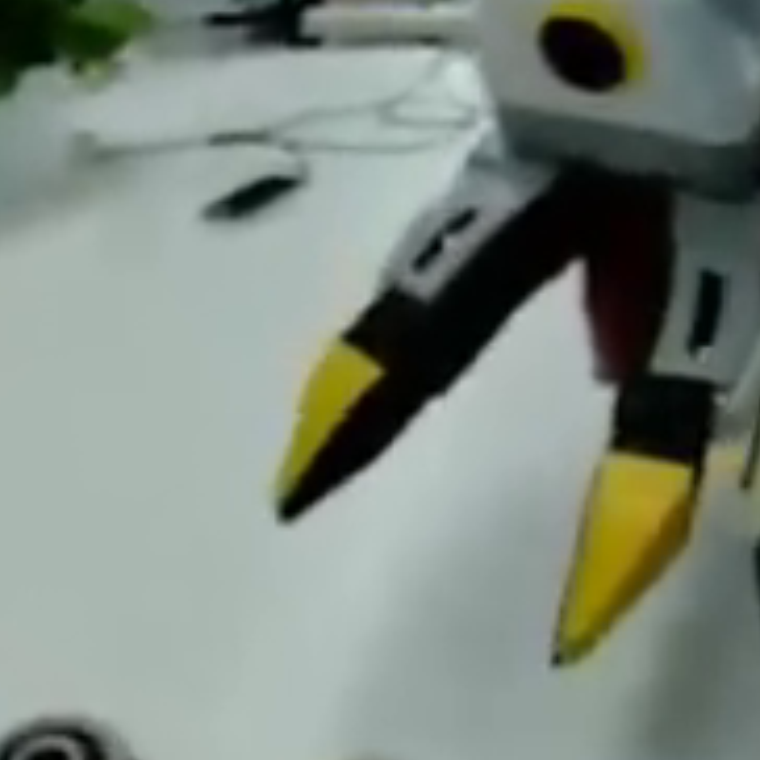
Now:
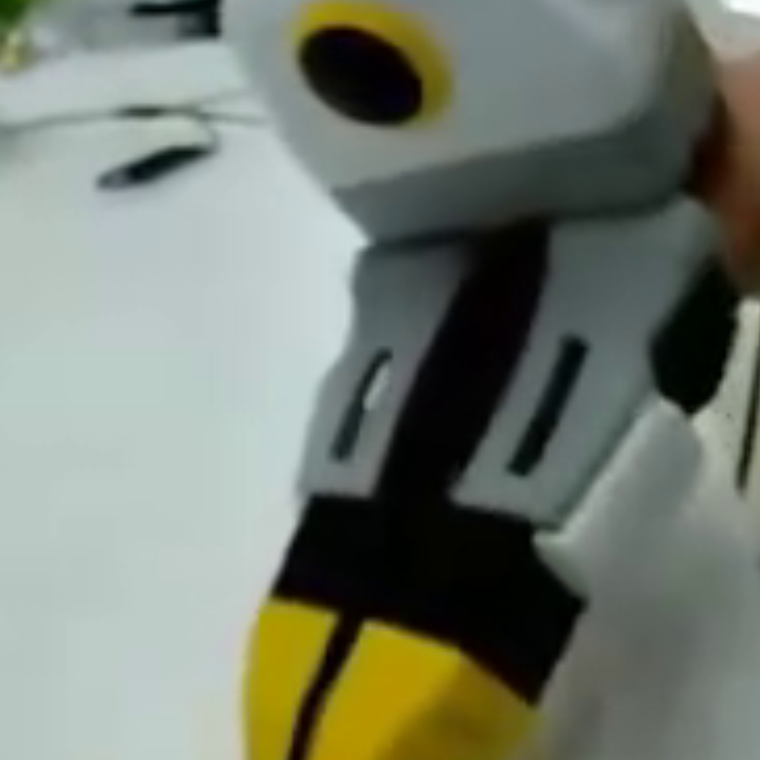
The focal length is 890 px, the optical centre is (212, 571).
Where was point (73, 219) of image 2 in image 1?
[184, 248]
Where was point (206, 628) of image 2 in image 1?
[335, 593]
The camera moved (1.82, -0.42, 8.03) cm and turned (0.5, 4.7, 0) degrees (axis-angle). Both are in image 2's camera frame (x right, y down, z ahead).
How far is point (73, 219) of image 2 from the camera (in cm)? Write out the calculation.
Same point in image 1: (184, 248)
Lens distortion: too large to triangulate
Depth ~ 52.0 cm
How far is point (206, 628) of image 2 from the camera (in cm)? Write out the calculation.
Same point in image 1: (335, 593)
Lens distortion: small
Corrected for the turn = (335, 593) rotated by (-0.5, -4.7, 0) degrees = (261, 601)
Disparity in x = 261 - 206 = 55 px
Pixels from centre = 261 - 212 = 49 px
Depth = (focal length * move right - pixels from centre * move ahead) / disparity = (890 * 1.82 - 49 * 8.03) / 55 = (1619.8 - 393.47) / 55 = 1226.33 / 55 = 22.3 cm
